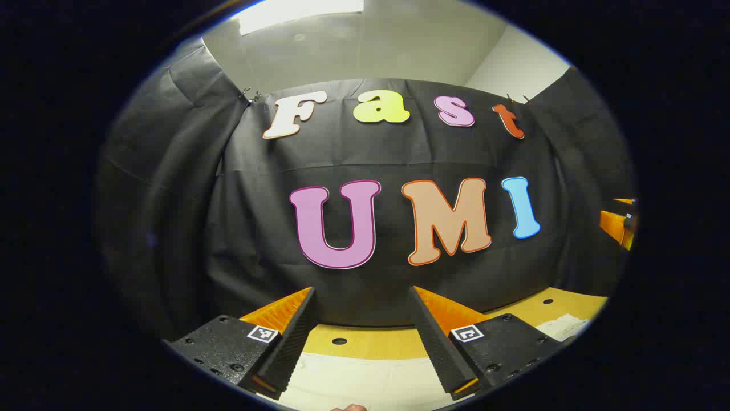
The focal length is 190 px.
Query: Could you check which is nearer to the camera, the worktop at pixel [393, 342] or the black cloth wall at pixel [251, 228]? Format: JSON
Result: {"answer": "worktop"}
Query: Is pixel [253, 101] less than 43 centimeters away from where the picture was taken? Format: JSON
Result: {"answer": false}
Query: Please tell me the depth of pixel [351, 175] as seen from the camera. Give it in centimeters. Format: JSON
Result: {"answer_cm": 56.8}
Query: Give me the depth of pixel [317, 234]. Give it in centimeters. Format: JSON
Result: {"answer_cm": 54.3}
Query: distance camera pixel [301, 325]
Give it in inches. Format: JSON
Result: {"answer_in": 3.5}
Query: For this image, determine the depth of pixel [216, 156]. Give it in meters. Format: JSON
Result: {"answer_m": 0.573}
